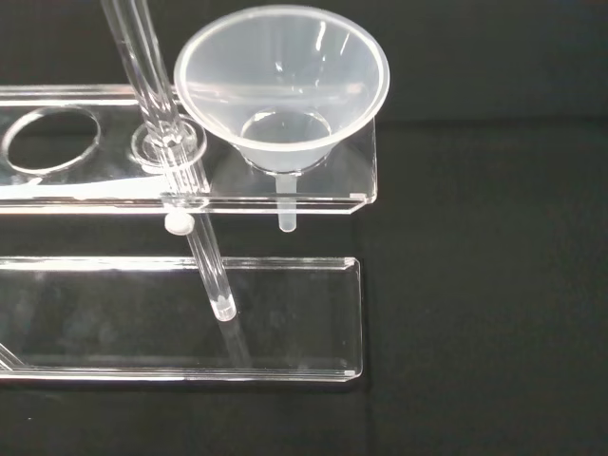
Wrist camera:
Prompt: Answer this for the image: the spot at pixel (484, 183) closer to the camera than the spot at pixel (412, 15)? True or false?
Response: true

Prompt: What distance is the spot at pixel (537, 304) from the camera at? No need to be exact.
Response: 17 in

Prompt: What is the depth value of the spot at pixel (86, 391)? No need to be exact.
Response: 16 in

